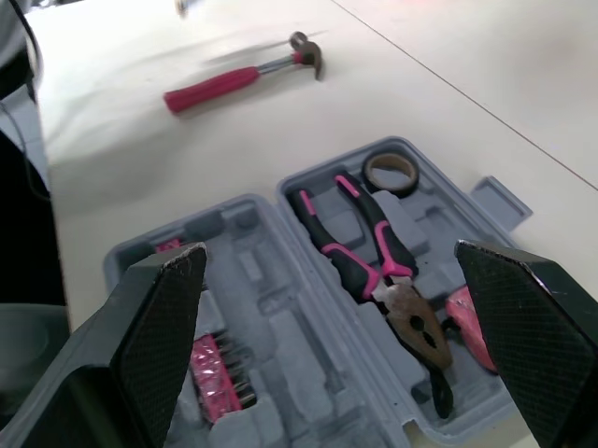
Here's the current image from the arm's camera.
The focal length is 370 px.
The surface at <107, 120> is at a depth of 37.2cm.
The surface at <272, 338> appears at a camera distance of 21.7cm.
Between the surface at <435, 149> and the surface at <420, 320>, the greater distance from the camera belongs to the surface at <435, 149>.
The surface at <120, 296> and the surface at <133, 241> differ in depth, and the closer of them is the surface at <120, 296>.
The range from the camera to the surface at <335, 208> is 27.3cm.
